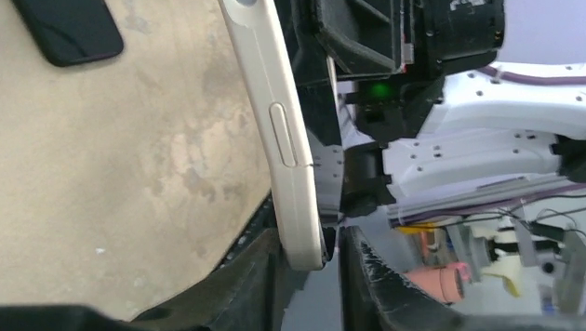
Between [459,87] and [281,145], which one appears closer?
[281,145]

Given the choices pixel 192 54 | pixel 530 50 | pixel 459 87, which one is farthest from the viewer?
pixel 530 50

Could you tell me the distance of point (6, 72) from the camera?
30.9cm

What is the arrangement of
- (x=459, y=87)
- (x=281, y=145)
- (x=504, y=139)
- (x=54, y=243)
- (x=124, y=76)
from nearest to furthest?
(x=281, y=145), (x=54, y=243), (x=459, y=87), (x=124, y=76), (x=504, y=139)

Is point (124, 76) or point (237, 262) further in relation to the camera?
point (124, 76)

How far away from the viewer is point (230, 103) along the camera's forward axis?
1.700ft

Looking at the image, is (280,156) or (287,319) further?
(287,319)

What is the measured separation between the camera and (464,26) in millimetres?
257

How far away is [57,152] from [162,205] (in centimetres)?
10.2

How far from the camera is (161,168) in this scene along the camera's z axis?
40.5cm

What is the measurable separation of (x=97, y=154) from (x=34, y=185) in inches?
2.18

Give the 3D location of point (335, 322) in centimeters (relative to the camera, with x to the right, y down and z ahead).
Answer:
(6.3, 23.0, 58.1)

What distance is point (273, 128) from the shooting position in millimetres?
100

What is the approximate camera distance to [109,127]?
14.45 inches

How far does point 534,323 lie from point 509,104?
1.160 feet

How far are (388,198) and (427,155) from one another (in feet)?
0.241

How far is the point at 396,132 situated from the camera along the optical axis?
0.340 meters

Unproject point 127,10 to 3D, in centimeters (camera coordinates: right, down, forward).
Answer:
(-16.2, -15.4, 41.4)

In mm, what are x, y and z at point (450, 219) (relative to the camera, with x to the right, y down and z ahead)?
(342, 118, 834)

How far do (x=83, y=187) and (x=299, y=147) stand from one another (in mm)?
289

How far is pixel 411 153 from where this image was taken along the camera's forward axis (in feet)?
1.575

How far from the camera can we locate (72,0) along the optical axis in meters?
0.353

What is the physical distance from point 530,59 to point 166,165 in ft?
1.947
